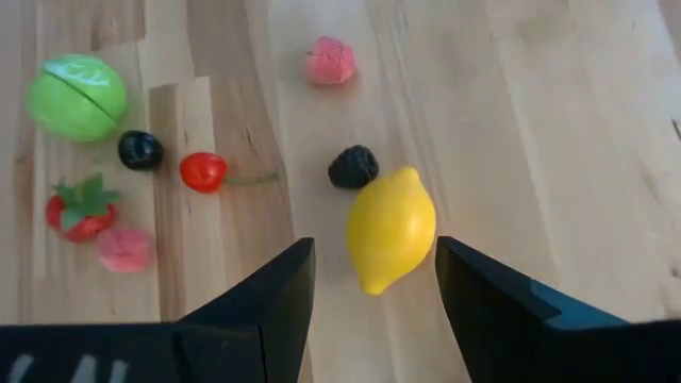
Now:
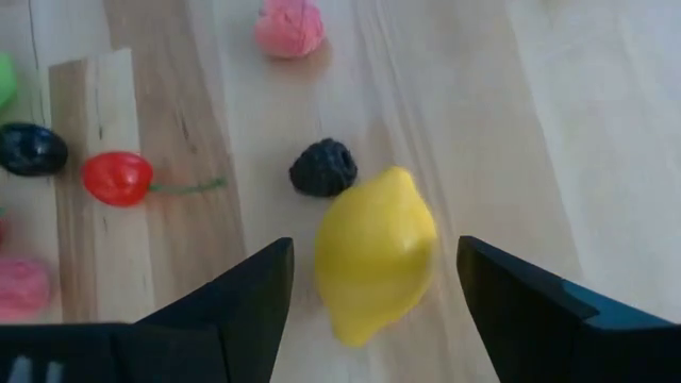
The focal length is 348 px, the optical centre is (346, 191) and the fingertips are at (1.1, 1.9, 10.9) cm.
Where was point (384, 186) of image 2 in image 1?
[398, 178]
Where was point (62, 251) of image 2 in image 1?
[157, 226]
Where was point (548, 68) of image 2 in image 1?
[530, 94]
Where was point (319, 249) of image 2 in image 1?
[350, 228]
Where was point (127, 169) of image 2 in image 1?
[210, 166]
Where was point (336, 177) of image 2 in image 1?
[363, 173]
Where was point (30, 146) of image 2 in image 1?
[141, 148]
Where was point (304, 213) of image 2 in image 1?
[338, 200]
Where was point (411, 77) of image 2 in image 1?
[421, 99]
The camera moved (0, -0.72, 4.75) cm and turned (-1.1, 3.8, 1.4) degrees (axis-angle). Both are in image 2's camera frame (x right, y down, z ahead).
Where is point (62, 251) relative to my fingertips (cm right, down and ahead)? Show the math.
Same point in image 1: (157, 226)
Lens distortion: small
Without the rotation = (157, 226) rotated by (1.1, -3.8, -1.4) degrees = (127, 226)
Parallax in x = 127 − 62 = 65 px
Pixels from centre = 127 − 346 = -219 px
Depth = (focal length × move right − pixels from centre × move ahead) ÷ parallax = (348 × 0 − (-219) × 4.75) ÷ 65 = (0 − (-1040.25)) ÷ 65 = 1040.25 ÷ 65 = 16.0 cm
Right of the camera ≈ -13.3 cm
Down from the camera ≈ 2.8 cm
From the fingertips = (right, down, depth) − fingertips = (-13.3, 2.8, 16.0) − (1.1, 1.9, 10.9) = (-14.4, 0.9, 5.1) cm
Between the fingers? no
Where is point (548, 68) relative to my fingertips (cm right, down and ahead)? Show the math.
Same point in image 1: (530, 94)
Lens distortion: small
Without the rotation = (530, 94) rotated by (1.1, -3.8, -1.4) degrees = (500, 86)
Parallax in x = 500 − 548 = -48 px
Pixels from centre = 500 − 346 = 154 px
Depth = (focal length × move right − pixels from centre × move ahead) ÷ parallax = (348 × 0 − 154 × 4.75) ÷ (-48) = (0 − 731.5) ÷ (-48) = -731.5 ÷ (-48) = 15.2 cm
Right of the camera = (x − centre x) × depth ÷ focal length = (548 − 346) × 15.2 ÷ 348 = 8.8 cm
Down from the camera = (y − centre y) × depth ÷ focal length = (68 − 191) × 15.2 ÷ 348 = -5.4 cm
From the fingertips = (right, down, depth) − fingertips = (8.8, -5.4, 15.2) − (1.1, 1.9, 10.9) = (7.7, -7.3, 4.3) cm
Between the fingers? no
